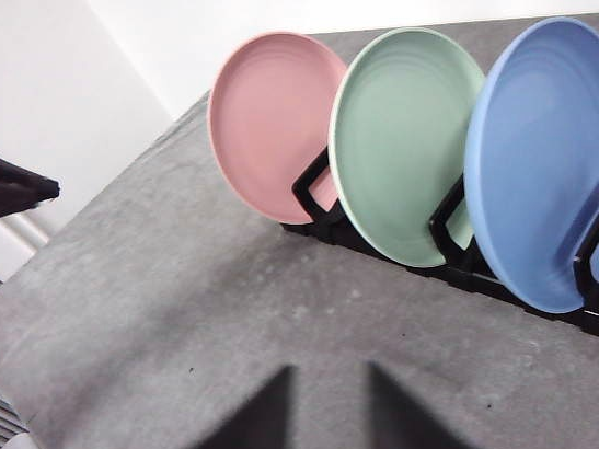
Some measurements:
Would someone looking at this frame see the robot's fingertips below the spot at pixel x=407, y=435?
No
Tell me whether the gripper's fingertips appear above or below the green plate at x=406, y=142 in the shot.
Below
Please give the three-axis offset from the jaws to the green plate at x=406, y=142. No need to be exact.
Right by 7 cm; up by 1 cm; forward by 34 cm
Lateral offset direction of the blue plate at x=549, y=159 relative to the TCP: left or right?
Right
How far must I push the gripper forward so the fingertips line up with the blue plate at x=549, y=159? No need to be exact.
Roughly 26 cm
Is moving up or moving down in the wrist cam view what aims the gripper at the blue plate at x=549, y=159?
Up
